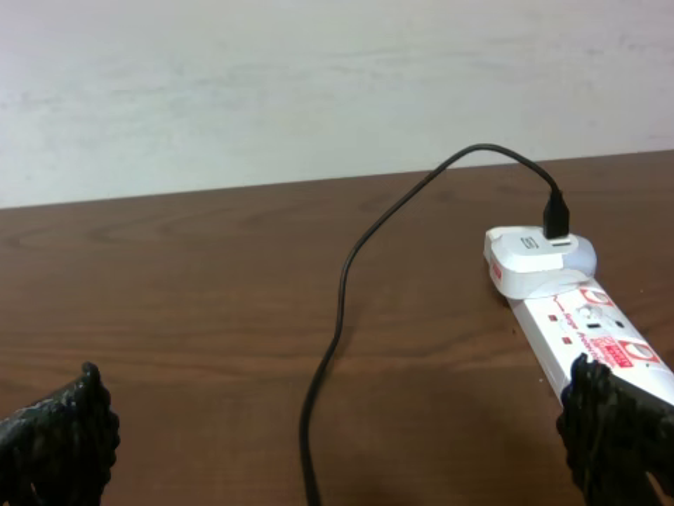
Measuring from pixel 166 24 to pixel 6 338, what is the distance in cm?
36.8

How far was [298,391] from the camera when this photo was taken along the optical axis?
313 mm

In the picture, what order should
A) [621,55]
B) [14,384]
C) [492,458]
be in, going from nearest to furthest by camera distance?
[492,458] → [14,384] → [621,55]

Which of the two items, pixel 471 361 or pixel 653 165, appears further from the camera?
pixel 653 165

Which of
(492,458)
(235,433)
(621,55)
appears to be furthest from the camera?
(621,55)

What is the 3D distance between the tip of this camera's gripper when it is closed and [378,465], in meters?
0.190

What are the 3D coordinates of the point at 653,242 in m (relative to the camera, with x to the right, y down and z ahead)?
(0.290, -0.010, 0.418)

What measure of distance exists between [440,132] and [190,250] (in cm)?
34.0

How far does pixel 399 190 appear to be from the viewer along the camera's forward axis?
56.0 centimetres

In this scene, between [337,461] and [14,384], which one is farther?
[14,384]

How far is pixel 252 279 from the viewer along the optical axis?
0.432m

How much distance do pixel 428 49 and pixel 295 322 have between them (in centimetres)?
36.2

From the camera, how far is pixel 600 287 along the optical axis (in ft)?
1.111

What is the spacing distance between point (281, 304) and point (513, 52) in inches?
15.77

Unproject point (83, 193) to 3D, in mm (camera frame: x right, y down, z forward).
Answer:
(-352, -83, 624)

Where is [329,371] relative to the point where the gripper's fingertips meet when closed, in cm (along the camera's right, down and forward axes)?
(-0.4, 5.0, 23.1)

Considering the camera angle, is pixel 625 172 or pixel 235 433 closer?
pixel 235 433

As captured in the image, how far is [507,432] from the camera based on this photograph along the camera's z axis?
0.272 metres

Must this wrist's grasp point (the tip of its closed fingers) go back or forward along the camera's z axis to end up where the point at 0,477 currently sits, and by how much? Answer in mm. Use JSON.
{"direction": "back", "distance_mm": 29}

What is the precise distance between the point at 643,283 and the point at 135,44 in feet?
1.882

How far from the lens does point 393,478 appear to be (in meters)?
0.254

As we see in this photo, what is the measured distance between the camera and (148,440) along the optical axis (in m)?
0.292

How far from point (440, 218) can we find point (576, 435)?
40.9cm

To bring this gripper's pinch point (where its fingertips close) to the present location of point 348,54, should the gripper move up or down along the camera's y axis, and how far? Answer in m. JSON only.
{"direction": "up", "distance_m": 0.268}

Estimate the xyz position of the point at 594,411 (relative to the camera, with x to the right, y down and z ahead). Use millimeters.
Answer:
(49, 30, 87)

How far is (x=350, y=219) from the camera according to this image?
0.508 meters

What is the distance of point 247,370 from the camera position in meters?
0.335
